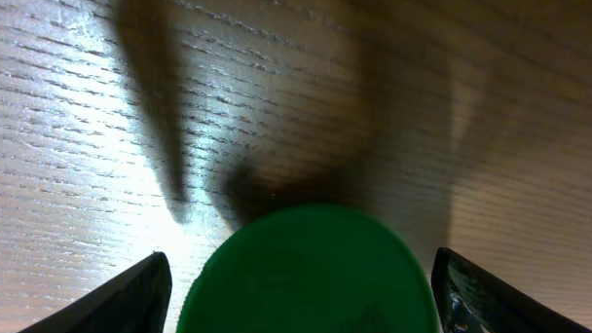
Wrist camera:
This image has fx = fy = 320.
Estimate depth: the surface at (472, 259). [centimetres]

Approximately 14.5 cm.

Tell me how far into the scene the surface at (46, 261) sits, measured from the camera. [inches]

Depth: 4.3 in.

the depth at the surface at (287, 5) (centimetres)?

It's roughly 6.5 cm from the lens.

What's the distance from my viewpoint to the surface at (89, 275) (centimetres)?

About 11.7 cm from the camera.

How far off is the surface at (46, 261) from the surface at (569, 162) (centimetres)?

Estimated: 18.4 cm.

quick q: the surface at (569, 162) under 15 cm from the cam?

yes

